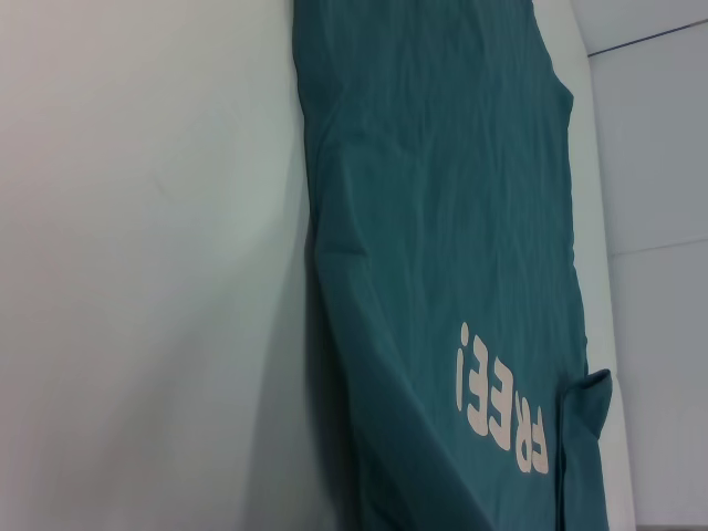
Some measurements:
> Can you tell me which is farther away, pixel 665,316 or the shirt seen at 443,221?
Pixel 665,316
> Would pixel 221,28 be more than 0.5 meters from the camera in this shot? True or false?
False
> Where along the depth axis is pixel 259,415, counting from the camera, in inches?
8.3 inches
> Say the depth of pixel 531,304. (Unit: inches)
20.7 inches
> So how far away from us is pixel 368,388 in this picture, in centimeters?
24.0 centimeters
